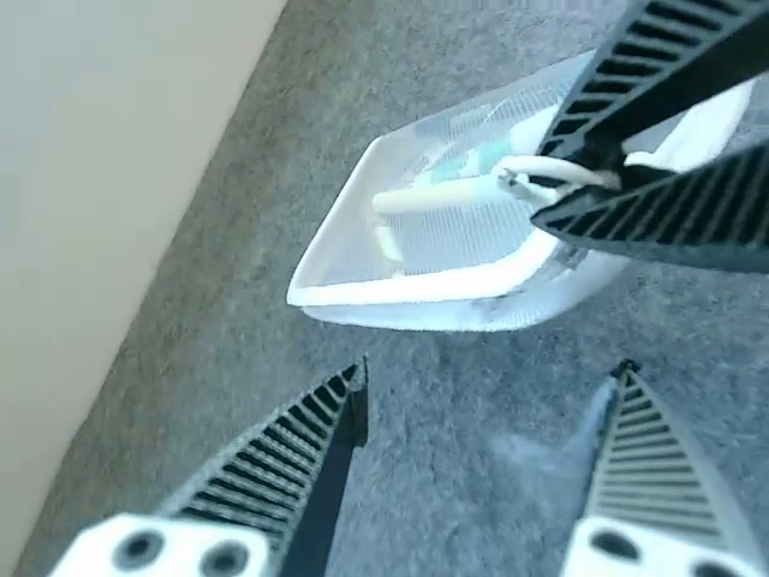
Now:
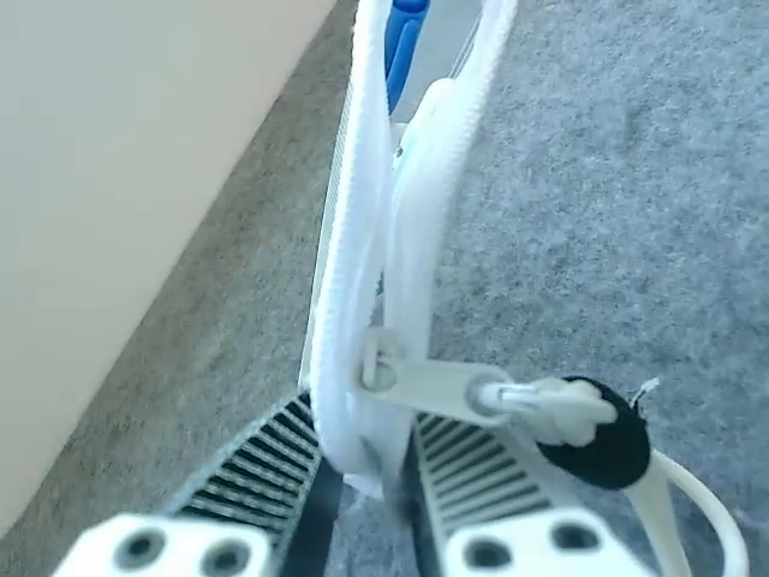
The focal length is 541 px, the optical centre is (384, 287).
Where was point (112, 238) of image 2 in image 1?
[143, 158]
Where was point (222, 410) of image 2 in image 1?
[272, 315]
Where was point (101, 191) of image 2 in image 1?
[129, 111]
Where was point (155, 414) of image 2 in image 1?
[207, 321]
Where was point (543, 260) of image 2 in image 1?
hidden
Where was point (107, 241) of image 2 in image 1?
[138, 160]
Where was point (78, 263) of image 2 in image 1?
[114, 184]
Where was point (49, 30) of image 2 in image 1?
out of view
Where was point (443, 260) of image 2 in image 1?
hidden
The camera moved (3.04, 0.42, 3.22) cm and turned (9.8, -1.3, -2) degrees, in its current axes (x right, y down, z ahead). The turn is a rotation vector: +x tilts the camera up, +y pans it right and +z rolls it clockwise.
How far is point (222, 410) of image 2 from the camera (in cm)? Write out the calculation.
In image 1: (272, 315)
Lens distortion: small
With the camera's turn undone = (272, 315) rotated by (-9.8, 1.3, 2) degrees = (280, 405)
Disparity in x = 280 - 222 = 58 px
Pixels from centre = 280 - 384 = -104 px
Depth = (focal length · move right - pixels from centre · move ahead) / disparity = (541 · 3.04 - (-104) · 3.22) / 58 = (1644.64 - (-334.88)) / 58 = 1979.52 / 58 = 34.1 cm
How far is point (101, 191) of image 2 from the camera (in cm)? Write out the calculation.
In image 1: (129, 111)
Lens distortion: small
With the camera's turn undone = (129, 111) rotated by (-9.8, 1.3, 2) degrees = (158, 202)
Disparity in x = 158 - 101 = 57 px
Pixels from centre = 158 - 384 = -226 px
Depth = (focal length · move right - pixels from centre · move ahead) / disparity = (541 · 3.04 - (-226) · 3.22) / 57 = (1644.64 - (-727.72)) / 57 = 2372.36 / 57 = 41.6 cm
